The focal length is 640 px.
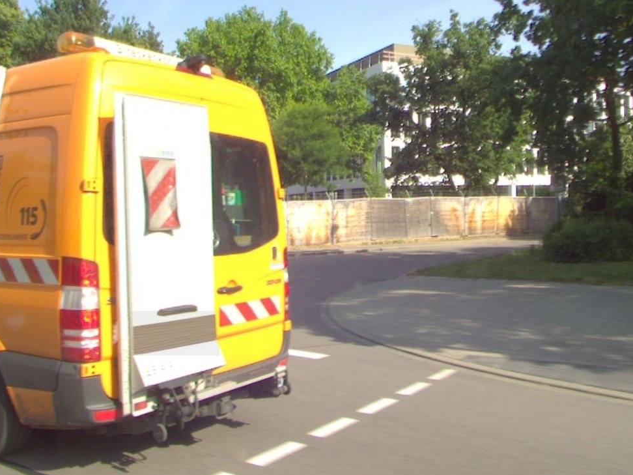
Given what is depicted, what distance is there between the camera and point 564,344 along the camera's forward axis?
25.4 ft

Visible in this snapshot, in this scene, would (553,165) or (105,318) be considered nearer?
(105,318)

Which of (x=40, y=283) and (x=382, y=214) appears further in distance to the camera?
(x=382, y=214)

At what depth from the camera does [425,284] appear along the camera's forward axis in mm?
15134

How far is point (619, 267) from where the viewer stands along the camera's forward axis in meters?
16.5

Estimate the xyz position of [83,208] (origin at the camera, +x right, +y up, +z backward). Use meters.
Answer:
(-1.31, 0.16, -3.66)

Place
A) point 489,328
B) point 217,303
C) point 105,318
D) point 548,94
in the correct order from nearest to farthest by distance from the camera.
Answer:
point 105,318 < point 217,303 < point 489,328 < point 548,94

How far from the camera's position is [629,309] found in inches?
399

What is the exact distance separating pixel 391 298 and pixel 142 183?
9305mm

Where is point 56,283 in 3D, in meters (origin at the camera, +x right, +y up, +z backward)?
(-1.49, -0.25, -3.74)

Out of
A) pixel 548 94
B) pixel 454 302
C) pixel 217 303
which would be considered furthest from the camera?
pixel 548 94

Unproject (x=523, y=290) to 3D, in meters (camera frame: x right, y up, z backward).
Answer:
(4.34, -1.05, -13.26)

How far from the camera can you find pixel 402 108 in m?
39.1

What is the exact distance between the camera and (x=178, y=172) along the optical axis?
3.83m

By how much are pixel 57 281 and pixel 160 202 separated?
0.73 meters

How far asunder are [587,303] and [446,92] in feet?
88.4

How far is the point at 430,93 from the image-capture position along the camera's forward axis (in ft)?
121

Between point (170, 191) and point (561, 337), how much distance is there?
6.18 metres

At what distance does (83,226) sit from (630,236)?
1731 centimetres

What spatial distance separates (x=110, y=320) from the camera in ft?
12.0

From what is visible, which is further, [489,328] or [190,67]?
[489,328]

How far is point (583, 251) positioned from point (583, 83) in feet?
15.5

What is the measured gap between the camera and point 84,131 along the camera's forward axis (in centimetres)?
373
